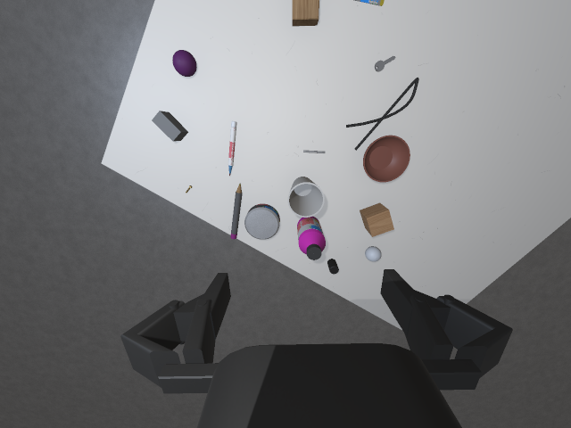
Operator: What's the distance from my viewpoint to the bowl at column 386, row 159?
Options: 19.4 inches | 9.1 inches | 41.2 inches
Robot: 19.4 inches
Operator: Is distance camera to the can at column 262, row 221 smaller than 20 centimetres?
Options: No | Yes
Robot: No
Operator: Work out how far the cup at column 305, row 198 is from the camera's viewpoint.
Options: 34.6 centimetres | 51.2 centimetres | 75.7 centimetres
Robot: 51.2 centimetres
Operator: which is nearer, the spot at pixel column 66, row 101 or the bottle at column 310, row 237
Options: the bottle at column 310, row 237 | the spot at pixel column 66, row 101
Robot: the bottle at column 310, row 237
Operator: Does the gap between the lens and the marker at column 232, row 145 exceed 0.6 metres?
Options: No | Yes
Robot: No
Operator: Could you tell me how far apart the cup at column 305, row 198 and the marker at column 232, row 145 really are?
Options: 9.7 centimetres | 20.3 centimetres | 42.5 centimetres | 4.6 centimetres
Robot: 20.3 centimetres
